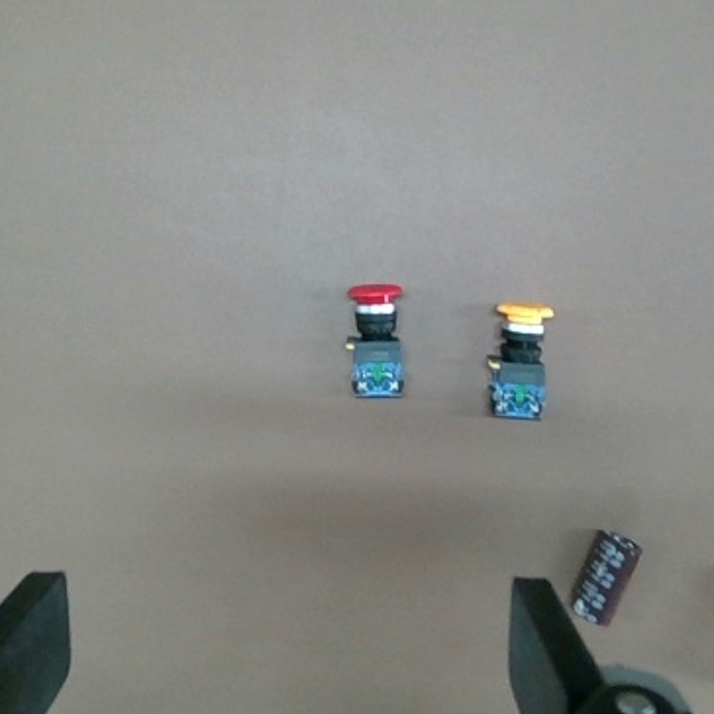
### how far left or right do the fingers have to go to be in line with the red-capped button @ x=365, y=293
2.8 centimetres right.

### How big a vertical shift, in the end effector's frame, aims the gripper at the red-capped button @ x=365, y=293?
3.6 centimetres up.

### How far should the end effector advance along its axis to be level with the red-capped button @ x=365, y=293?
37.0 centimetres.

